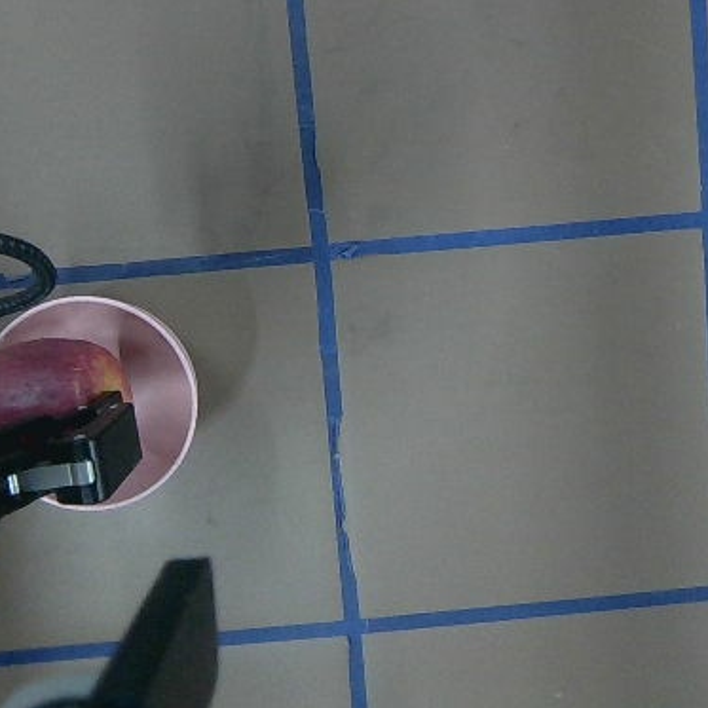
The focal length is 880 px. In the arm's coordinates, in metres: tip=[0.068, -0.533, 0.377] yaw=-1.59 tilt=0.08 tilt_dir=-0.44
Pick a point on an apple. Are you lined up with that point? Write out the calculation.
Apple: pixel (52, 376)
Where the gripper would land: (418, 332)
Gap right in the image ≈ -0.170 m
Gap up in the image ≈ 0.000 m
Image right, in the arm's axes = (cos(yaw), sin(yaw)) = (cos(-1.59), sin(-1.59)) = (-0.019, -1.000)
Image up, in the arm's axes = (-sin(yaw), cos(yaw)) = (1.000, -0.019)
Move = gap right × image right + gap up × image up = -0.170 × (-0.019, -1.000) + 0.000 × (1.000, -0.019) = (0.003, 0.170) m
Goal = tip + move = (0.068, -0.533) + (0.003, 0.170) = (0.071, -0.363) m
Distance to move = √(0.003² + 0.170²) = 0.170 m
Lined up (within 0.02 m)? 0.170 ≥ 0.02, so no
